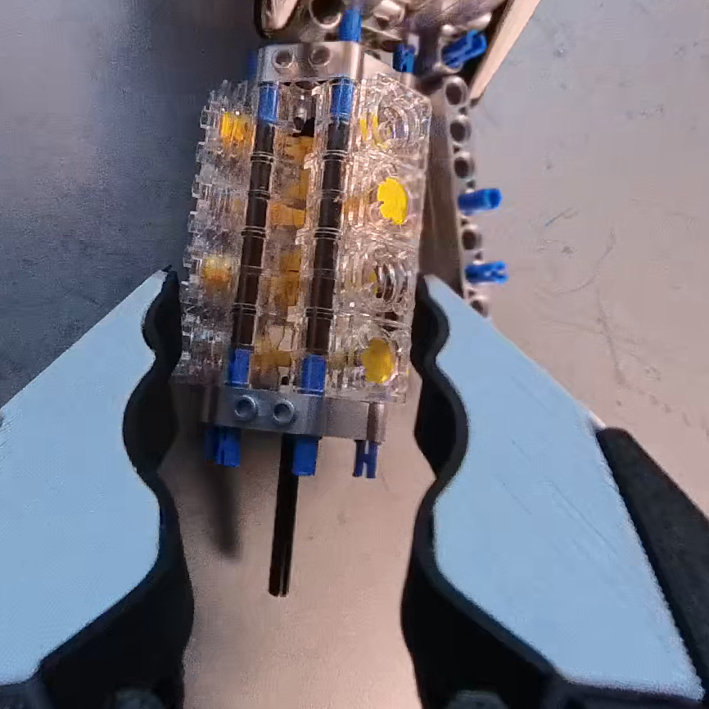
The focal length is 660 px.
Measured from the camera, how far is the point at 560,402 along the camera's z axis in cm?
10.2

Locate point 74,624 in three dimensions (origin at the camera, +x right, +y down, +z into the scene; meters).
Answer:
(-0.028, 0.027, 0.065)

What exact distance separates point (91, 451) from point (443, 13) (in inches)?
4.43

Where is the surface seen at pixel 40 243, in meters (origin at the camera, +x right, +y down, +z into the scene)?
(-0.072, -0.025, 0.145)

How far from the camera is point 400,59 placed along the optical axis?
14.5cm

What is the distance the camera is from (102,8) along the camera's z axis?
0.16 metres

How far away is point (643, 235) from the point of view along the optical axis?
223mm

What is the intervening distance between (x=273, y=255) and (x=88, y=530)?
0.237 ft

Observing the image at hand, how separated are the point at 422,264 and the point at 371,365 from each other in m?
0.04

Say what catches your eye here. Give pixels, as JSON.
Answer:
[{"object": "clear engine block", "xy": [300, 247]}]

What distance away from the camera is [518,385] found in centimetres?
10.4

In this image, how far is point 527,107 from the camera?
0.21 metres

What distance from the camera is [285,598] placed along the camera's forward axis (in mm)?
154

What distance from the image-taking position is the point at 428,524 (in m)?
0.08
